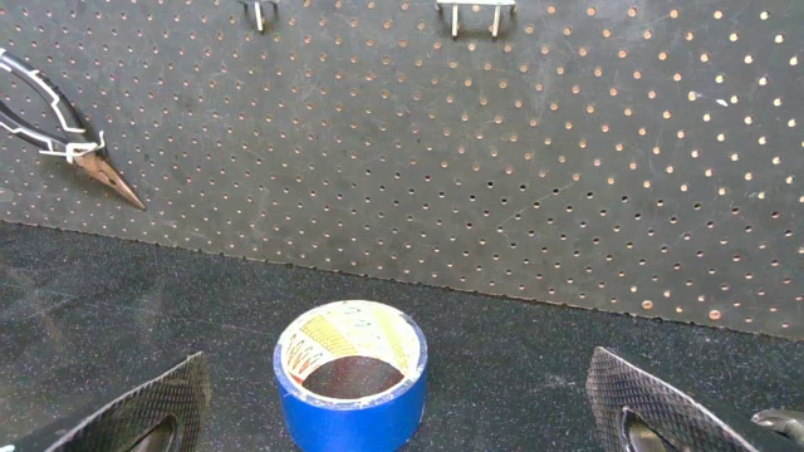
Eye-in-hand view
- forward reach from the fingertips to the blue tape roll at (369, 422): 0.072 metres
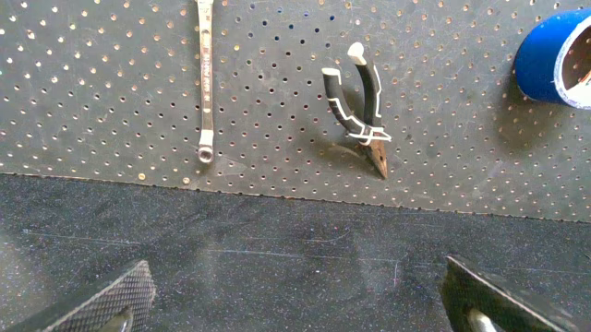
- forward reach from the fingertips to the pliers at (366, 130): 0.225 metres
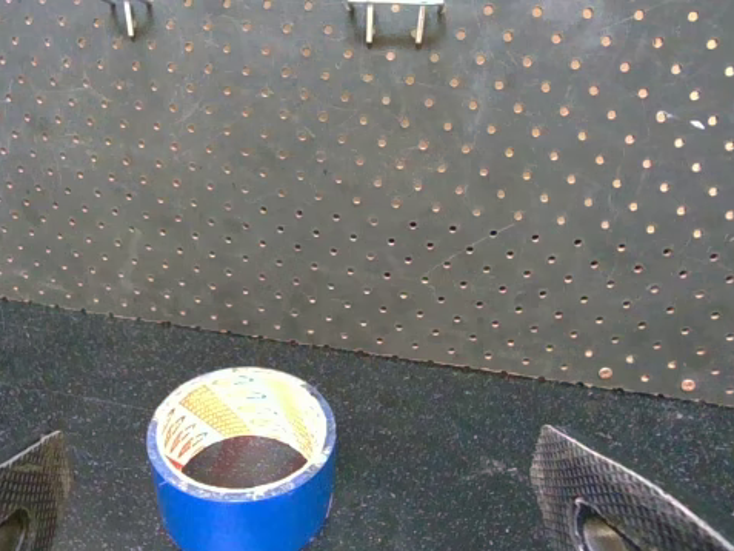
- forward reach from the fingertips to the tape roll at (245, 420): 0.149 metres
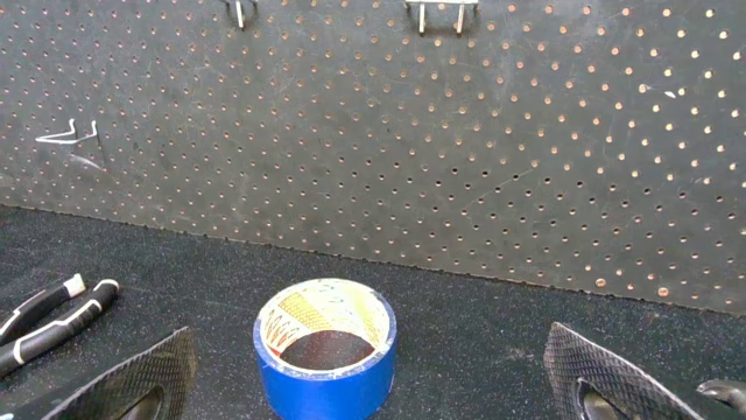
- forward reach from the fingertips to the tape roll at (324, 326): 0.149 metres
